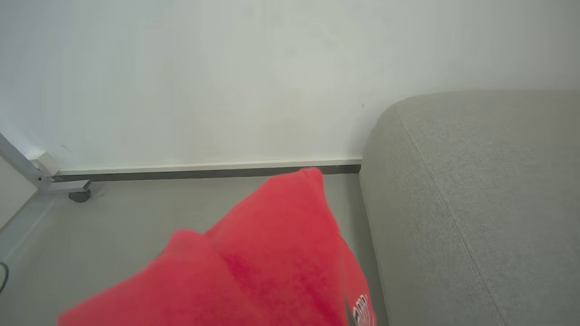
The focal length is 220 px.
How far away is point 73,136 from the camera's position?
73.1cm

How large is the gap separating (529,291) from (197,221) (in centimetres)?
72.8

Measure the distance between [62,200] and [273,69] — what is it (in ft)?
3.099

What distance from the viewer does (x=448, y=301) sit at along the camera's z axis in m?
0.236

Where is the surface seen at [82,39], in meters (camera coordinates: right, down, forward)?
(-0.523, -0.357, 0.526)

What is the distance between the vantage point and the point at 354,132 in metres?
0.666

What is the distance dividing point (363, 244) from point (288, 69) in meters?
0.496

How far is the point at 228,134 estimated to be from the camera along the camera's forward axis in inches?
27.44

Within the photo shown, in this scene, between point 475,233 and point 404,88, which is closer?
point 475,233

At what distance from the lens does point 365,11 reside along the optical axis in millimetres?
462

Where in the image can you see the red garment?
[272, 253]

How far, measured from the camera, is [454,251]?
24.9cm

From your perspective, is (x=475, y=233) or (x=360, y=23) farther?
(x=360, y=23)

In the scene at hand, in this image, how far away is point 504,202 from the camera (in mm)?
245

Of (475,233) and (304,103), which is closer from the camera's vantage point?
(475,233)

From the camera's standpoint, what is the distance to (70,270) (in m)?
0.619

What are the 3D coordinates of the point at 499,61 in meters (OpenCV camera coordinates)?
(0.499, -0.284, 0.500)

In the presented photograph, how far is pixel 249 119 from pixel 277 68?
6.61 inches
